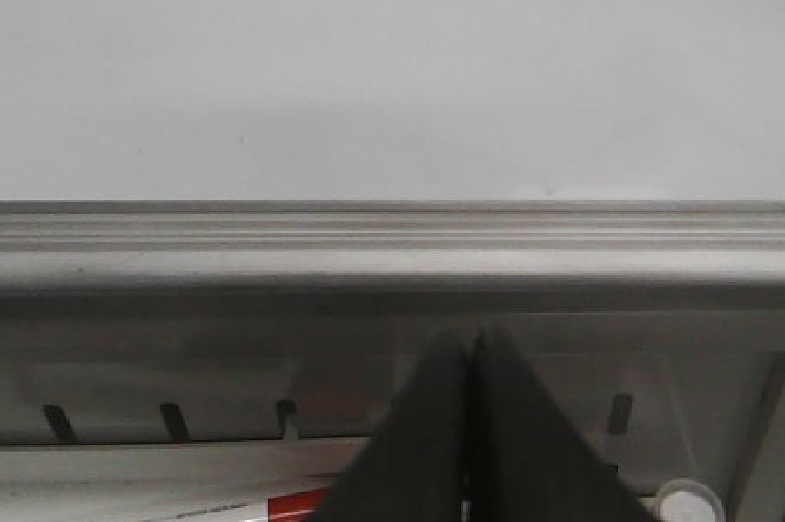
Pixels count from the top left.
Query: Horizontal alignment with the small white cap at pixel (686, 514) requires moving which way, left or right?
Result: Right.
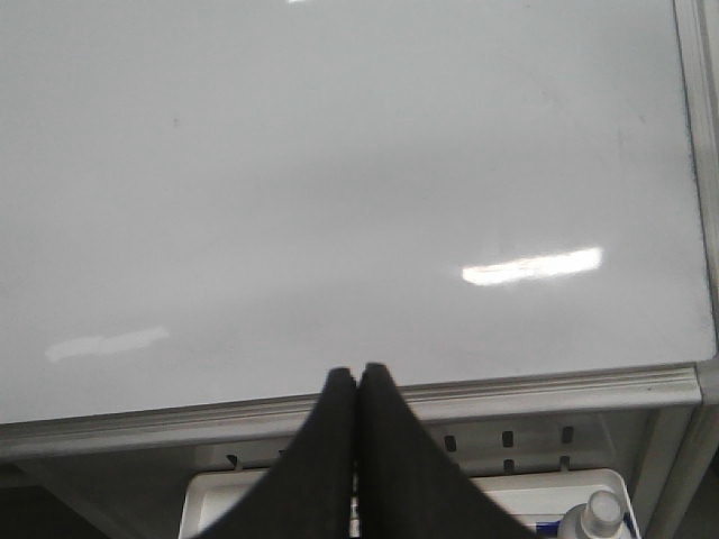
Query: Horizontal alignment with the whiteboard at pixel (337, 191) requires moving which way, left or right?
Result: Left.
